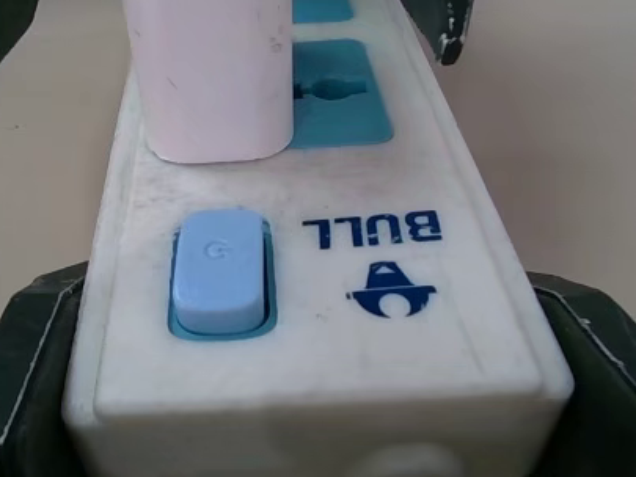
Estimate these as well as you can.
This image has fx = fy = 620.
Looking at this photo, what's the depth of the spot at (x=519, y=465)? 7.6 cm
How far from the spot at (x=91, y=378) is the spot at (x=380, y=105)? 6.4 cm
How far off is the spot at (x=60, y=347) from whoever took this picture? 6.8 cm
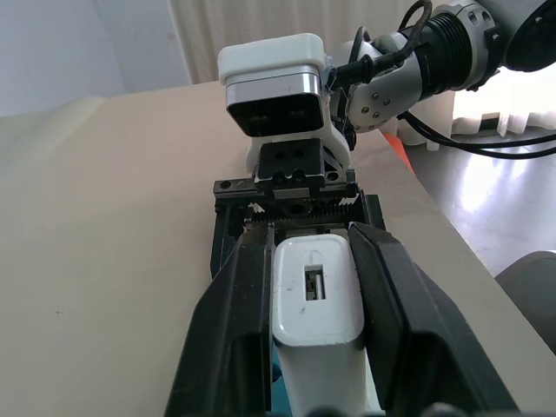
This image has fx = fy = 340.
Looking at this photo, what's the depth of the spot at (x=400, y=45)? 24.2 cm
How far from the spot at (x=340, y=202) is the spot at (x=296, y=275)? 12.4 cm
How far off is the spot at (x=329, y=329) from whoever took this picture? 7.2 cm
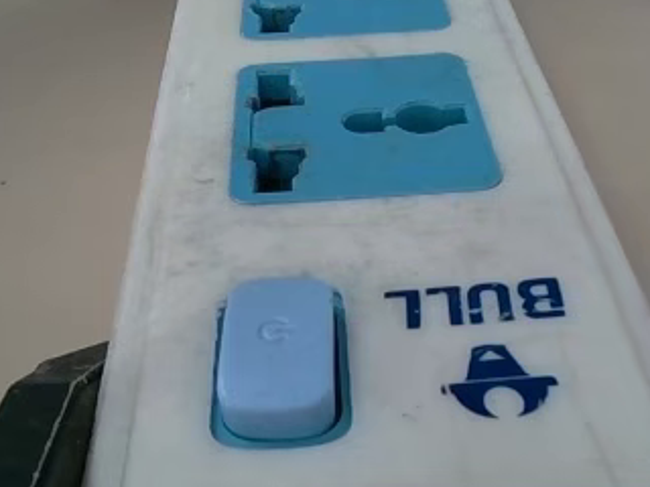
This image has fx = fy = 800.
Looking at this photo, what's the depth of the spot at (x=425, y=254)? 8.4 cm
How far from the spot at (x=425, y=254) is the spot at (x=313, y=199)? 1.5 cm
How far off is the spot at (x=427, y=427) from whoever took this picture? 6.8 cm
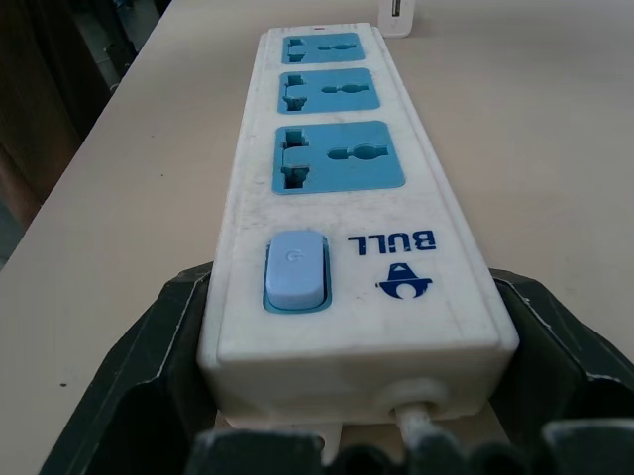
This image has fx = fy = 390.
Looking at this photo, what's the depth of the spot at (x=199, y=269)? 8.3 cm
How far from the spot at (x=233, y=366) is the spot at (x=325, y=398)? 1.8 cm
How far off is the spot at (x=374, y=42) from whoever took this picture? 17.3 cm
